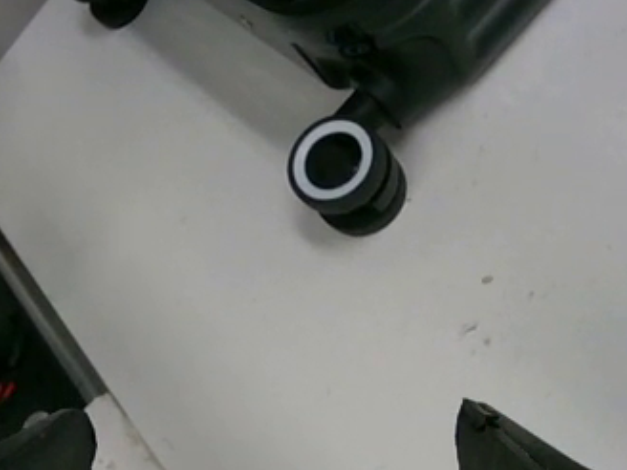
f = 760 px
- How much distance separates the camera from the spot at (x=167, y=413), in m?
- Around 0.456 meters.
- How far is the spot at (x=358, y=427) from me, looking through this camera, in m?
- Its depth is about 0.390 meters.
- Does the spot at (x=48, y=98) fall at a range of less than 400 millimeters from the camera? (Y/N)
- N
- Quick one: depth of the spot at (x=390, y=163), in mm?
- Roughly 412 millimeters from the viewpoint.
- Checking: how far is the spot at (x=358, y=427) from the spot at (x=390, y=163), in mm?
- Roughly 141 millimeters.
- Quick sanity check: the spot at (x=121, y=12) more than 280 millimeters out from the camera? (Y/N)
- Y
